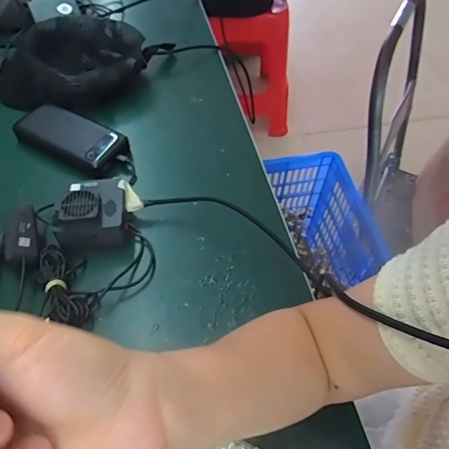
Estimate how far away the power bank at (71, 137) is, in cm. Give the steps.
Opposite edges: (29, 112), (130, 157)
Physical size ≈ 15.5 cm
Apparent size = √((130 − 29)² + (157 − 112)²) = 111 px
Focal length ≈ 400 px
Depth = focal length × physical size ÷ apparent size = 400 × 15.5 ÷ 111 = 55.9 cm
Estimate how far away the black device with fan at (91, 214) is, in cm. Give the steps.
Opposite edges: (52, 218), (127, 218)
Physical size ≈ 8.9 cm
Apparent size = 127 − 52 = 75 px
Depth = focal length × physical size ÷ apparent size = 400 × 8.9 ÷ 75 = 47.5 cm
